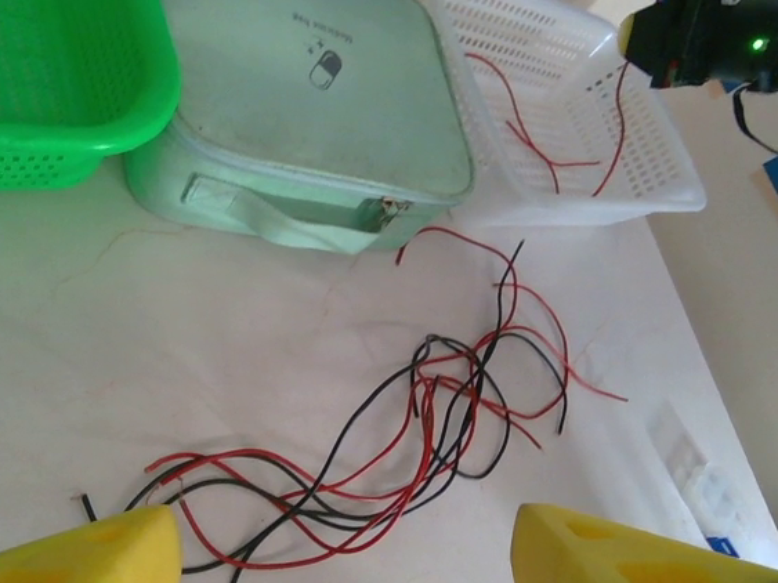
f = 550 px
To land the fingertips on the green basket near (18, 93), translate the gripper 8.5 inches left, 2.3 inches up and 12.6 inches forward.
The axial distance from the jaws to the mint-green case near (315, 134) is 12.5 inches.
For the fingers to line up with the mint-green case, the hand should shift 0.7 inches left.
For the arm to point straight at the mint-green case, its up/down shift in the gripper's own frame is 1.3 inches up.
